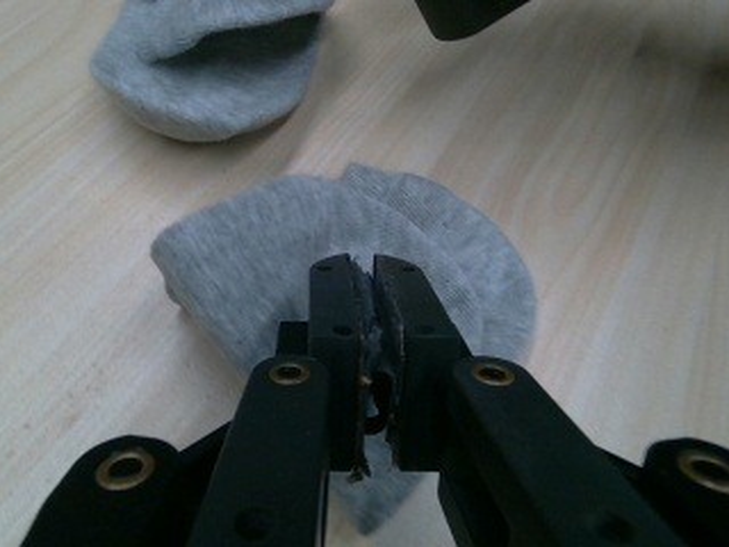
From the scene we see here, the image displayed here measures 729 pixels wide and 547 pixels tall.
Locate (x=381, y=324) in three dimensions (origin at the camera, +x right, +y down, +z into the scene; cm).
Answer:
(0.3, 0.9, 8.8)

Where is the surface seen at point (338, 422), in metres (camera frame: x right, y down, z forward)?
(-0.004, 0.023, 0.075)

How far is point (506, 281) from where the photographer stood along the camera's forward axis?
0.127 meters

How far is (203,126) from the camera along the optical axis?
0.455ft

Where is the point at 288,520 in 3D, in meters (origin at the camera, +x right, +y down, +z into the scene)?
(-0.007, 0.024, 0.047)

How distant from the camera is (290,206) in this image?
0.099m

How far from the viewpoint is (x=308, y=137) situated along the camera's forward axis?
17.0 cm

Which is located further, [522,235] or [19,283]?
[522,235]

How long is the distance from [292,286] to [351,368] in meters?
0.028

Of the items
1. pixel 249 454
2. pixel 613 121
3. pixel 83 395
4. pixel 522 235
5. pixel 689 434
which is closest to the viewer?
pixel 249 454

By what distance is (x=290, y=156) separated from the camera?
0.165m

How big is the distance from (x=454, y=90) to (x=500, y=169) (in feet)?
0.134

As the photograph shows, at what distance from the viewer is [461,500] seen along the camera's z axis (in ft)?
0.229

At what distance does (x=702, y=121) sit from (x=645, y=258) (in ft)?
0.258

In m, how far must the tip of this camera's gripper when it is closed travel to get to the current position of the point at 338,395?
0.041

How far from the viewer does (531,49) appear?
0.213 meters

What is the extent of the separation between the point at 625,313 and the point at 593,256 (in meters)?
0.020

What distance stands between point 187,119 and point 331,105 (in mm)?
60

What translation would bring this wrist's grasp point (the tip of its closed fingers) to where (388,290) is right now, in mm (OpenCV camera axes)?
(5, -5, -26)

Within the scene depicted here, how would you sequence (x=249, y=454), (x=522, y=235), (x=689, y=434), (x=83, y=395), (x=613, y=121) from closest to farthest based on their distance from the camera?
(x=249, y=454) < (x=83, y=395) < (x=689, y=434) < (x=522, y=235) < (x=613, y=121)

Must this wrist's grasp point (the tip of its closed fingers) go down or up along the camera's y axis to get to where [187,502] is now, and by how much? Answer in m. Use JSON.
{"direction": "down", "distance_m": 0.021}

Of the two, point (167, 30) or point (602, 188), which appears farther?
point (602, 188)

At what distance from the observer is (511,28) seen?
218mm

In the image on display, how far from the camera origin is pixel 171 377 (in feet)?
0.402

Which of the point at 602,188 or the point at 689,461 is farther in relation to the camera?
the point at 602,188

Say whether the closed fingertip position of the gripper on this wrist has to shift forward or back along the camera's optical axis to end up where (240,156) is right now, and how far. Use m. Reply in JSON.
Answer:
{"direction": "forward", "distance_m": 0.048}

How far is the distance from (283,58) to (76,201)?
89 mm
